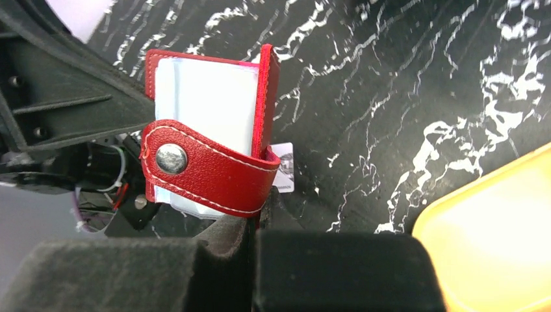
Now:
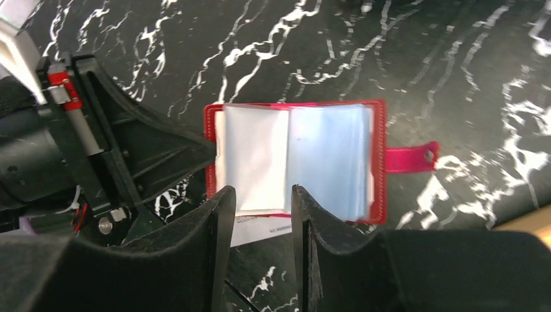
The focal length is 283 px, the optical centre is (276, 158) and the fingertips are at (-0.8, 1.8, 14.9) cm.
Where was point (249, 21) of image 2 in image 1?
[272, 33]
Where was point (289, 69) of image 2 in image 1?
[303, 65]
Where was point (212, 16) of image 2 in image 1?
[243, 32]
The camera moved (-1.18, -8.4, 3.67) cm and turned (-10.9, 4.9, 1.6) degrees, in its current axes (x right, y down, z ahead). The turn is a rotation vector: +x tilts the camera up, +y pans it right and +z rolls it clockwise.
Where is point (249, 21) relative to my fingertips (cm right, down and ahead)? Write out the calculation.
Same point in image 1: (272, 33)
Lens distortion: small
With the camera's turn undone = (272, 33) rotated by (10.9, -4.9, -1.6) degrees = (241, -39)
Shift in y = -39 - 21 = -60 px
Pixels from centre = -39 - 158 = -197 px
Depth = (focal length · move down - pixels from centre · move ahead) / shift = (283 · (-8.4) - (-197) · 3.67) / (-60) = (-2377.2 - (-722.99)) / (-60) = -1654.21 / (-60) = 27.6 cm
Right of the camera ≈ -2.6 cm
Down from the camera ≈ -13.6 cm
Offset = (right, down, depth) - fingertips = (-2.6, -13.6, 27.6) - (-0.8, 1.8, 14.9) = (-1.8, -15.4, 12.7) cm
Between the fingers? no
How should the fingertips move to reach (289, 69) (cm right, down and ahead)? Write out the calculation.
Same point in image 1: (303, 65)
Lens distortion: small
With the camera's turn undone = (303, 65) rotated by (10.9, -4.9, -1.6) degrees = (276, 1)
Shift in y = 1 - 69 = -68 px
Pixels from centre = 1 - 158 = -157 px
Depth = (focal length · move down - pixels from centre · move ahead) / shift = (283 · (-8.4) - (-157) · 3.67) / (-68) = (-2377.2 - (-576.19)) / (-68) = -1801.01 / (-68) = 26.5 cm
Right of the camera = (x - centre x) · depth / focal length = (289 - 276) · 26.5 / 283 = 1.2 cm
Down from the camera = (y - centre y) · depth / focal length = (69 - 158) · 26.5 / 283 = -8.3 cm
Offset = (right, down, depth) - fingertips = (1.2, -8.3, 26.5) - (-0.8, 1.8, 14.9) = (2.0, -10.1, 11.6) cm
Between the fingers? no
